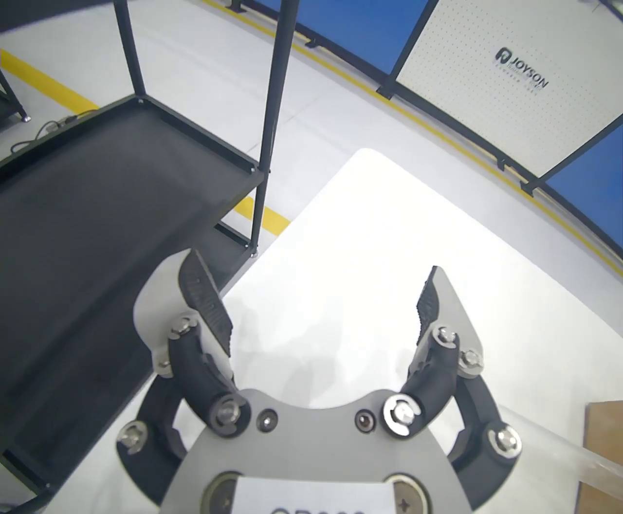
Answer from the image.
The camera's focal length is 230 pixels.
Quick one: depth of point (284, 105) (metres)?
Somewhere near 1.400 m.
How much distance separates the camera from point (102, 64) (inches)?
It's 45.2 in away.
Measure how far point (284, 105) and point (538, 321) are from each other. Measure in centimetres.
That's roughly 158.6 cm.
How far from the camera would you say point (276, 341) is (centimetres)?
18.6 cm from the camera.
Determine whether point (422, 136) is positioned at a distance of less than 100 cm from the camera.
No.
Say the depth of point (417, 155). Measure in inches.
Depth: 63.1 in.
